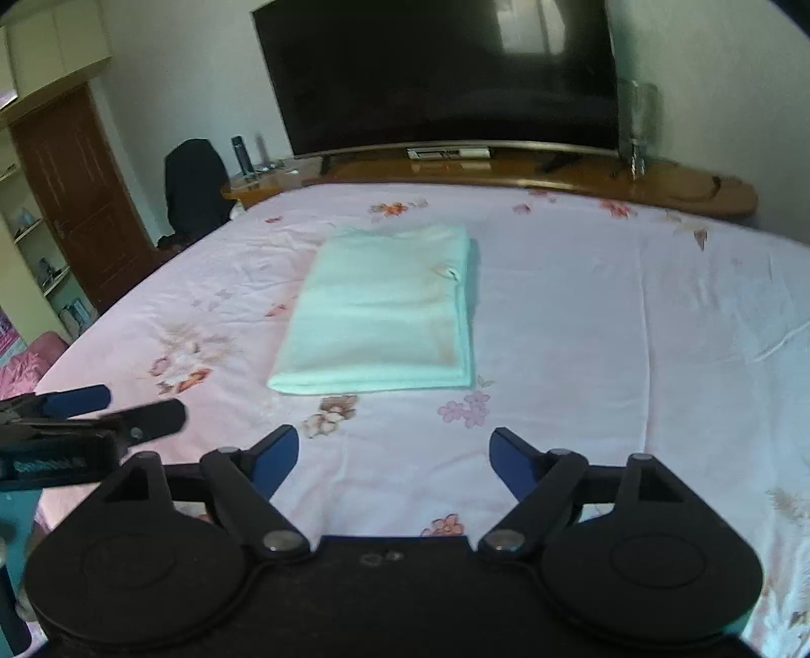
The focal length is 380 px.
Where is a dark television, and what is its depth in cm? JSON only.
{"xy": [361, 74], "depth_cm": 97.9}
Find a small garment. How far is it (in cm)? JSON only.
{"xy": [380, 312], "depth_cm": 38.6}
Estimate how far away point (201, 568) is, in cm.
4.5
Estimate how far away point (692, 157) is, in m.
0.838
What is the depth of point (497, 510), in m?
0.232
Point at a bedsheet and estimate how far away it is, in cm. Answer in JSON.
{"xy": [625, 330], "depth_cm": 32.8}
